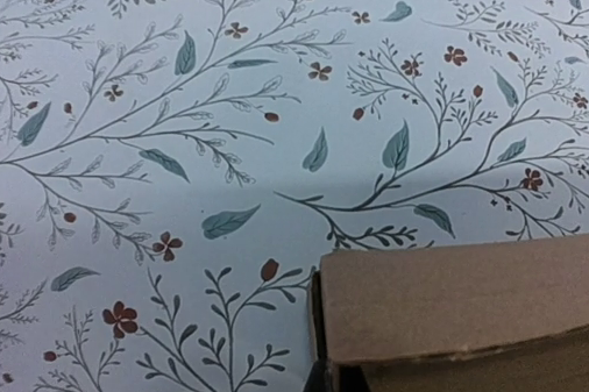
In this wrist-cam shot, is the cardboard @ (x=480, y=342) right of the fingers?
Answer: yes
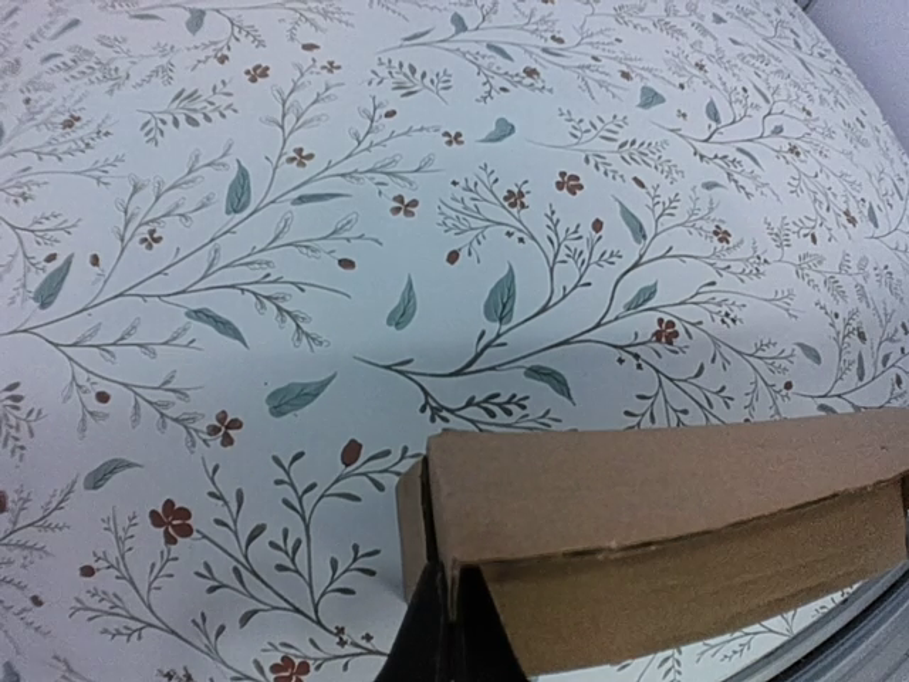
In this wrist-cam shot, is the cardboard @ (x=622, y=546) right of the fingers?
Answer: yes
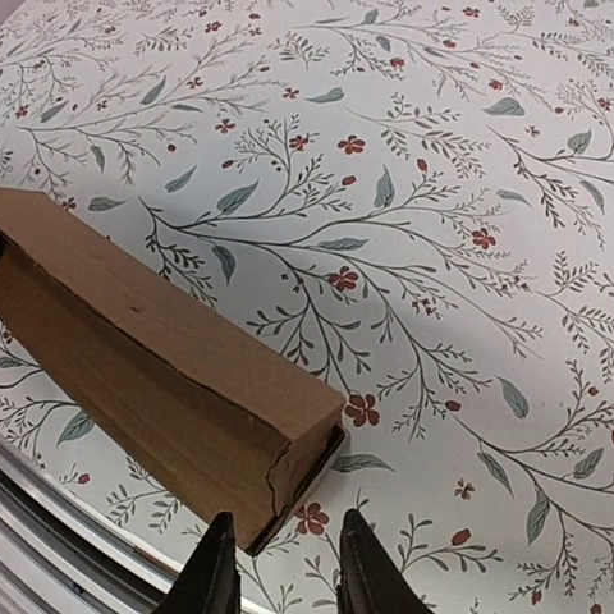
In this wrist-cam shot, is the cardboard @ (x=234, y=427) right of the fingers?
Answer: no
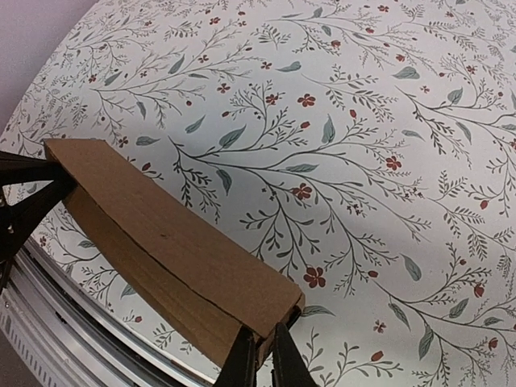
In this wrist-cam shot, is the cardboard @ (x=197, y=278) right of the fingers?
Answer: no
